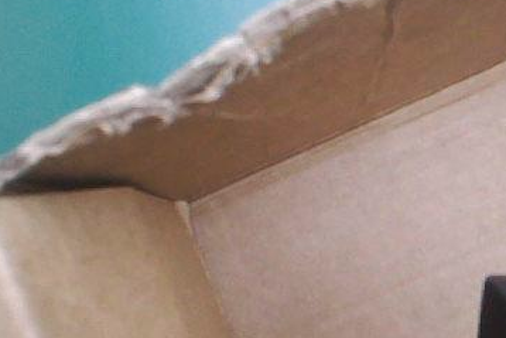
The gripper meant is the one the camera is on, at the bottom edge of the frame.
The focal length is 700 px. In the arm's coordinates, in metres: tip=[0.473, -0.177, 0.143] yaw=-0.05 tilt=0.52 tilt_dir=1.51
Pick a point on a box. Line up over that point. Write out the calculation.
Box: pixel (228, 267)
Spot straight below the gripper: (291, 309)
Gap right in the picture ≈ -0.016 m
Gap up in the picture ≈ 0.010 m
Picture right, in the arm's axes = (cos(yaw), sin(yaw)) = (cos(-0.05), sin(-0.05)) = (0.999, -0.050)
Picture up, in the arm's axes = (-sin(yaw), cos(yaw)) = (0.050, 0.999)
Move = gap right * picture right + gap up * picture up = -0.016 * (0.999, -0.050) + 0.010 * (0.050, 0.999) = (-0.015, 0.011) m
New position = tip + move = (0.473, -0.177) + (-0.015, 0.011) = (0.458, -0.166) m
Length of the move = sqrt((-0.015)^2 + 0.011^2) = 0.019 m
Lined up to begin with (within 0.02 m)? 0.019 < 0.02, so yes
